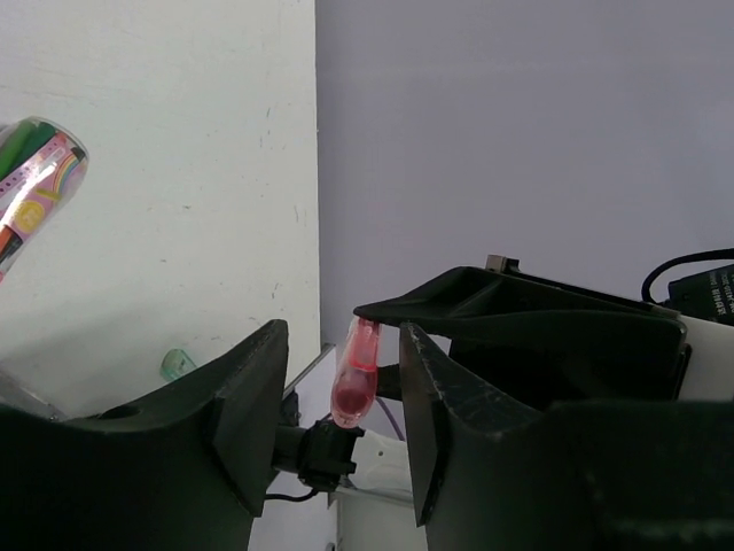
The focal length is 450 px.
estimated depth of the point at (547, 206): 0.724 metres.
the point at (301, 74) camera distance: 0.675 metres.
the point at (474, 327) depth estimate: 0.182 metres.
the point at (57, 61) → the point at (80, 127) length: 0.045 metres.
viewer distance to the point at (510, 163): 0.725 metres.
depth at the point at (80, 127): 0.334 metres.
